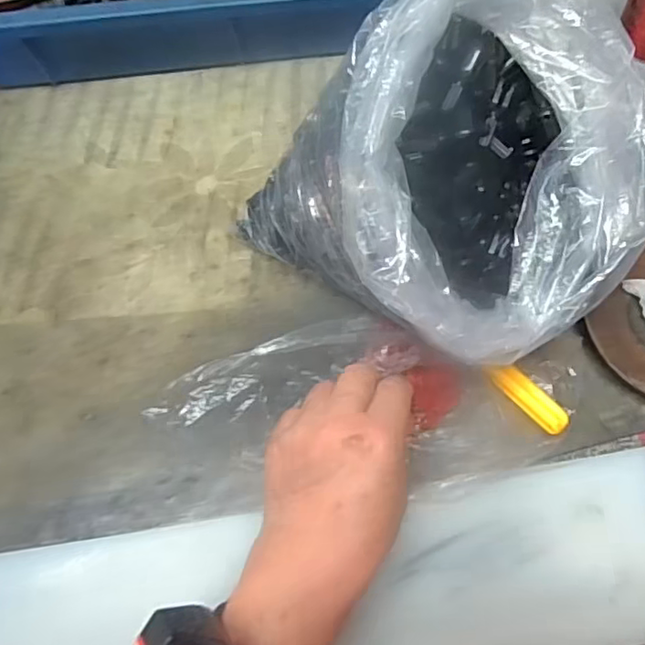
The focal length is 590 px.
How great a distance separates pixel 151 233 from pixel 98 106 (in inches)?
5.06

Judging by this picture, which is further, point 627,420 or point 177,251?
point 177,251

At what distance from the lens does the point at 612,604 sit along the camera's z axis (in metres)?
0.309

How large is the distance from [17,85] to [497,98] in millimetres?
380

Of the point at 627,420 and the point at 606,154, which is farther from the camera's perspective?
the point at 627,420

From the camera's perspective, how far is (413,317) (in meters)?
0.268

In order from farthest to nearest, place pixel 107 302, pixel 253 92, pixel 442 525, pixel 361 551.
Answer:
pixel 253 92 > pixel 107 302 > pixel 442 525 > pixel 361 551

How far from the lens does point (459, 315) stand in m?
0.276

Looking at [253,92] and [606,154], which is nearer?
[606,154]

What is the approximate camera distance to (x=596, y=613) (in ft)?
1.013

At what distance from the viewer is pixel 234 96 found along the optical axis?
18.56 inches

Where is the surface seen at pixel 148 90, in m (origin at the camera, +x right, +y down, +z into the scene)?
(-0.136, -0.189, 0.482)

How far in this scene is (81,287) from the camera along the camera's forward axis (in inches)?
16.74

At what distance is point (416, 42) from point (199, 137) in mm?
238

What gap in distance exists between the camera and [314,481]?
0.289 meters

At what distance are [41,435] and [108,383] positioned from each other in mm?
45

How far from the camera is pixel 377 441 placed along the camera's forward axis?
28.8cm

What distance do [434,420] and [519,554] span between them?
84 millimetres

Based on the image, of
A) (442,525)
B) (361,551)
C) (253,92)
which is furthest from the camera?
(253,92)

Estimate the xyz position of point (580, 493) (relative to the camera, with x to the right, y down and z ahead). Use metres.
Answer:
(0.147, 0.095, 0.329)

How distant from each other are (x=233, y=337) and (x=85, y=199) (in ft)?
0.529

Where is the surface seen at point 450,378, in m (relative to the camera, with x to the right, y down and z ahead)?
(0.080, 0.032, 0.358)

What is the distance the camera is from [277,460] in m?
0.312
